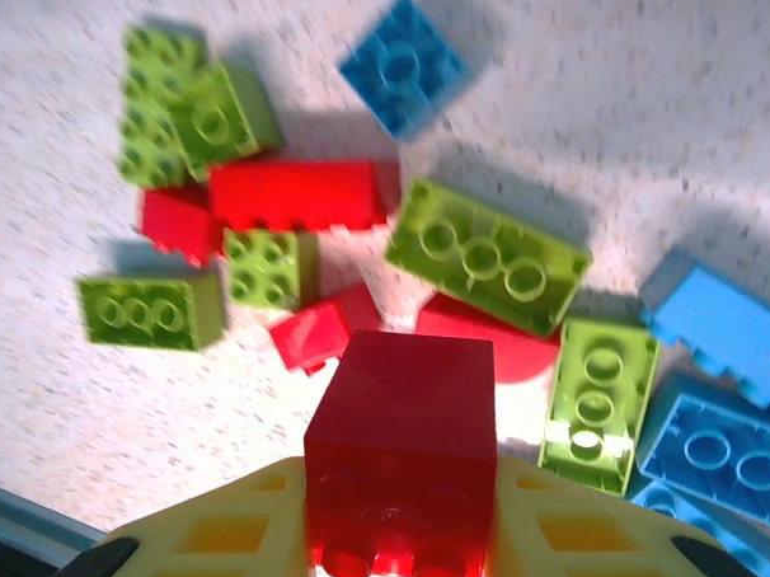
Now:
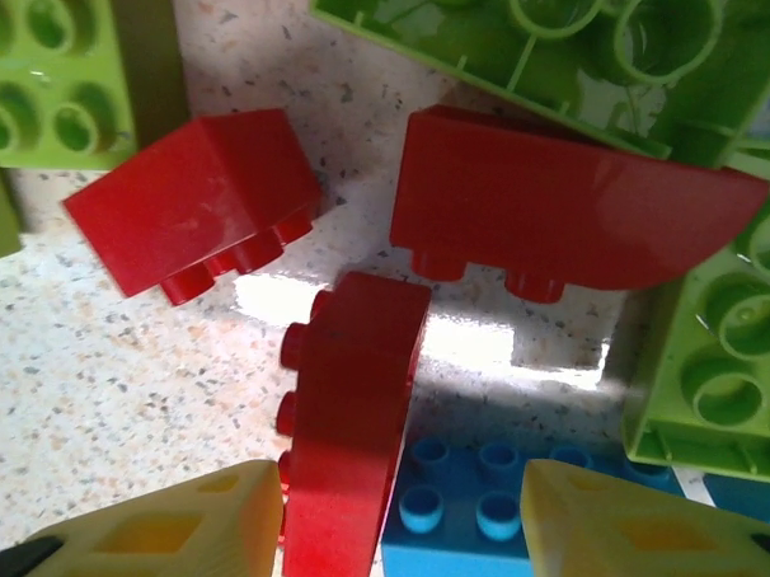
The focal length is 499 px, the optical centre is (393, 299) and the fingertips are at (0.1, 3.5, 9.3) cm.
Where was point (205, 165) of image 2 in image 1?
[332, 317]
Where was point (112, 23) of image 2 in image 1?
[297, 253]
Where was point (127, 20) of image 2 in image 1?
[302, 252]
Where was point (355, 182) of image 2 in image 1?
[398, 318]
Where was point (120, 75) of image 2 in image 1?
[296, 273]
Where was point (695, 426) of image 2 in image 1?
[569, 460]
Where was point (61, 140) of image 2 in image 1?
[267, 297]
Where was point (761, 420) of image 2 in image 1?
[608, 460]
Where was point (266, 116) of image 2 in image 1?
[359, 287]
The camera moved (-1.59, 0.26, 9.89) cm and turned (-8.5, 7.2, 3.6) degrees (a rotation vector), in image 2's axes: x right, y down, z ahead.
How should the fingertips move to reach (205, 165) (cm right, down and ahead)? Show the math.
In image 1: (332, 317)
Lens distortion: small
Corrected for the turn = (332, 317) rotated by (8.5, -7.2, -3.6) degrees = (265, 248)
Parallax in y = 248 - 165 = 83 px
Pixels from centre = 248 - 299 = -51 px
Depth = (focal length * move down - pixels from centre * move ahead) / parallax = (499 * 0.26 - (-51) * 9.89) / 83 = (129.74 - (-504.39)) / 83 = 634.13 / 83 = 7.6 cm
Right of the camera = (x - centre x) * depth / focal length = (205 - 393) * 7.6 / 499 = -2.9 cm
Down from the camera = (y - centre y) * depth / focal length = (165 - 299) * 7.6 / 499 = -2.0 cm
From the fingertips = (right, down, depth) - fingertips = (-2.9, -2.0, 7.6) - (0.1, 3.5, 9.3) = (-3.0, -5.5, -1.7) cm
If I closed now, would that point be between the fingertips? no
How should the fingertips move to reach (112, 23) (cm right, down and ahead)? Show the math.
In image 1: (297, 253)
Lens distortion: small
Corrected for the turn = (297, 253) rotated by (8.5, -7.2, -3.6) degrees = (221, 182)
Parallax in y = 182 - 23 = 159 px
Pixels from centre = 182 - 299 = -117 px
Depth = (focal length * move down - pixels from centre * move ahead) / parallax = (499 * 0.26 - (-117) * 9.89) / 159 = (129.74 - (-1157.13)) / 159 = 1286.87 / 159 = 8.1 cm
Right of the camera = (x - centre x) * depth / focal length = (112 - 393) * 8.1 / 499 = -4.6 cm
Down from the camera = (y - centre y) * depth / focal length = (23 - 299) * 8.1 / 499 = -4.5 cm
From the fingertips = (right, down, depth) - fingertips = (-4.6, -4.5, 8.1) - (0.1, 3.5, 9.3) = (-4.7, -8.0, -1.2) cm
If I closed now, would that point be between the fingertips? no
